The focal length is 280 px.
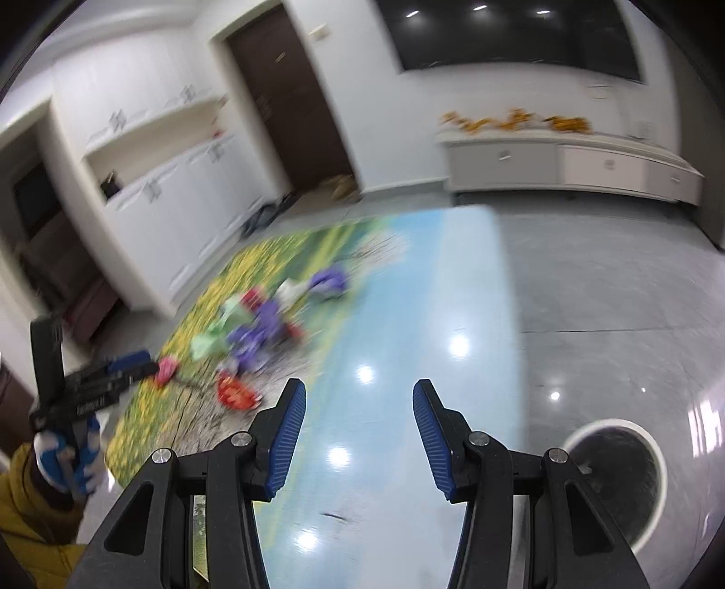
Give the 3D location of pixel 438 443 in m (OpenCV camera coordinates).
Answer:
(0.026, 0.042, 0.082)

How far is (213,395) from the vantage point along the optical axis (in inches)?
12.40

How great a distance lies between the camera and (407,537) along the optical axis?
5.92 inches

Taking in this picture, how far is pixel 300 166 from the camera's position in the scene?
94.01 inches

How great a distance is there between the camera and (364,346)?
0.971 ft

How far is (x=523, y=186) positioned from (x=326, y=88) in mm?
1296

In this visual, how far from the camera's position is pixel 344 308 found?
0.350 metres

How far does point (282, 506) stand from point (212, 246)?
218.6 centimetres

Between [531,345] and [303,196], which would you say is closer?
[531,345]

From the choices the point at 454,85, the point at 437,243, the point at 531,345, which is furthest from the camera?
the point at 454,85

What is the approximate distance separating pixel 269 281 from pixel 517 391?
0.418m

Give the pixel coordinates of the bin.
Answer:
[635, 489]

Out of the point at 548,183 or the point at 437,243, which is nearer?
the point at 437,243

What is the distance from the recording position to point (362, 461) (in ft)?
0.676

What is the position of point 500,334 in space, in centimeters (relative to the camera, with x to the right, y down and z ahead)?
(14.0, 1.8, 24.7)

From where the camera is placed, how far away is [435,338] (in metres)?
0.272

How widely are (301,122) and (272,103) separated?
372 millimetres

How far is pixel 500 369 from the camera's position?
0.223 meters
